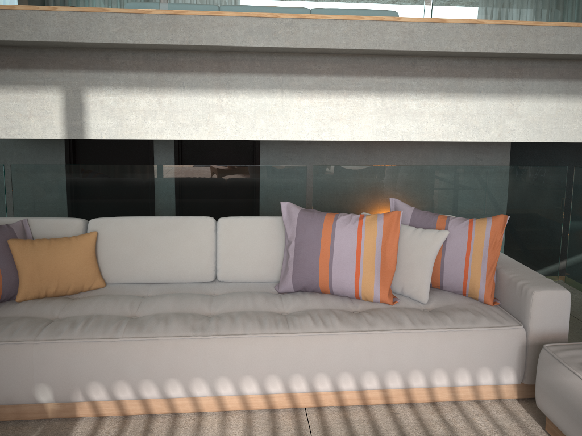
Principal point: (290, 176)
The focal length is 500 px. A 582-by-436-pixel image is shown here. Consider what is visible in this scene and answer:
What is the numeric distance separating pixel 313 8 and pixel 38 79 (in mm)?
1796

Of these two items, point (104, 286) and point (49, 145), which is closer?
point (104, 286)

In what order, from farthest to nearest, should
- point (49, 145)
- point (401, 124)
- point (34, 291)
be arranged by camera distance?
1. point (49, 145)
2. point (401, 124)
3. point (34, 291)

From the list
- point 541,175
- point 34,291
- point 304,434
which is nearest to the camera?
point 304,434

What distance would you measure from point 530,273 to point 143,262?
6.90 feet

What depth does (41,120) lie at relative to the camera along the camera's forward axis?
10.5ft

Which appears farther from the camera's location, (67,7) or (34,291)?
(67,7)

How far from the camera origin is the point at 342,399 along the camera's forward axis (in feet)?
7.77

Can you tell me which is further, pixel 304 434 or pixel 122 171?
pixel 122 171

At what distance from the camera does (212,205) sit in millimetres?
3885

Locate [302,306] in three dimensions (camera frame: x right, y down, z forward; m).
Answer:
(0.06, 0.67, 2.59)

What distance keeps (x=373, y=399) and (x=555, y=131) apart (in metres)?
2.31

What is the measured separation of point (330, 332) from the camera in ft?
7.52

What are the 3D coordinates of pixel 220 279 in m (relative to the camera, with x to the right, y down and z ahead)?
(-0.41, 0.61, 2.93)

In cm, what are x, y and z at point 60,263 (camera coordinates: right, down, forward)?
(-124, 47, 270)

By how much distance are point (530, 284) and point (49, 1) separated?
312cm

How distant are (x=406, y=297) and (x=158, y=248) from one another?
4.66 feet

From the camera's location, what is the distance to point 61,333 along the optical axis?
2232 millimetres

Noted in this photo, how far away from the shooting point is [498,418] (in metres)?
2.32

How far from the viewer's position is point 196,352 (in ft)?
7.32

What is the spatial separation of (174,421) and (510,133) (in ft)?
9.12

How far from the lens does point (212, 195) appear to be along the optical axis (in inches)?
153

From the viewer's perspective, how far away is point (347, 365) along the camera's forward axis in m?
2.31
